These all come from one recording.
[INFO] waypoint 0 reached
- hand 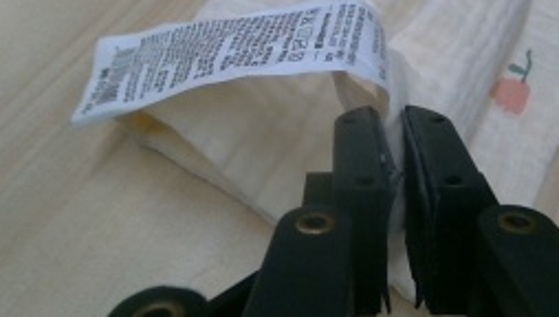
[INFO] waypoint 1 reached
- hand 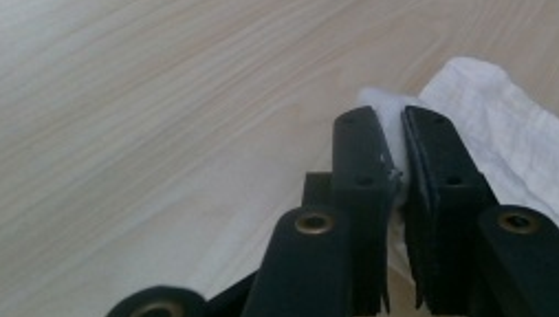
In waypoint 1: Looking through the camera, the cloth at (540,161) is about 9.6 in away.
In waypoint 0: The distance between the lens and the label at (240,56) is 4.0 in.
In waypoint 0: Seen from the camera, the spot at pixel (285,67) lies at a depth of 3.7 in.
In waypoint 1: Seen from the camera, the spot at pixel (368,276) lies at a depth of 3.0 in.
